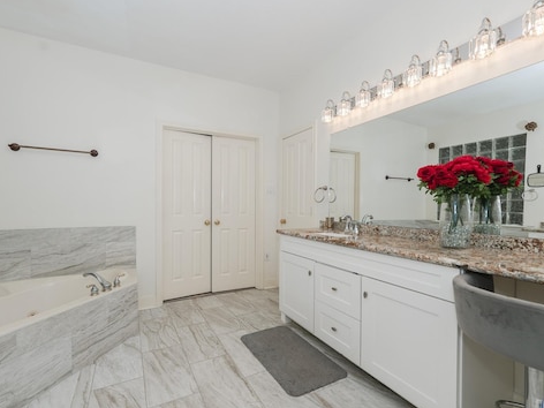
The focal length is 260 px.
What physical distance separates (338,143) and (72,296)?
109 inches

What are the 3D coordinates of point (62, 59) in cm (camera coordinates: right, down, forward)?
(-193, -132, 226)

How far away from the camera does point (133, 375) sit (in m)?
1.53

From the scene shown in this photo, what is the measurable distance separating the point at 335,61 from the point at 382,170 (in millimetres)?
1200

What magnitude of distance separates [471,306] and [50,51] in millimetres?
3430

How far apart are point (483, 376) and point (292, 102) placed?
2.92 metres

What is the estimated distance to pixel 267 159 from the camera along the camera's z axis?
3.36 m

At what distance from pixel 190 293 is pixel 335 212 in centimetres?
190

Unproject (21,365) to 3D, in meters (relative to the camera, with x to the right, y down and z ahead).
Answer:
(-1.36, 0.87, 1.25)

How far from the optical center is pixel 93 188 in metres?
2.38

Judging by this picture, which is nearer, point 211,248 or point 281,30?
point 281,30

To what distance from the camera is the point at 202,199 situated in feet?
9.89

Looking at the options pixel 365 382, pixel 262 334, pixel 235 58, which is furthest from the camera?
pixel 235 58

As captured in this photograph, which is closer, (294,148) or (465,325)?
(465,325)

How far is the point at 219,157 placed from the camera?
3121 mm

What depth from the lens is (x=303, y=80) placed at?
9.95ft

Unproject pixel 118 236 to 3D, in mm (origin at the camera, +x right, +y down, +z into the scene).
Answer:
(-1574, 337, 2475)

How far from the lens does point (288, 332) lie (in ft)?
7.07

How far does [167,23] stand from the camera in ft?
6.93

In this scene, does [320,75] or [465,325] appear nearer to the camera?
[465,325]

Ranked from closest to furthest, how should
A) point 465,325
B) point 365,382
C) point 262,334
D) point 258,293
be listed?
point 465,325 < point 365,382 < point 262,334 < point 258,293

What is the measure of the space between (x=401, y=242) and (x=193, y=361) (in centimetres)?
162

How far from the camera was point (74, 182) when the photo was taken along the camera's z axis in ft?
7.53
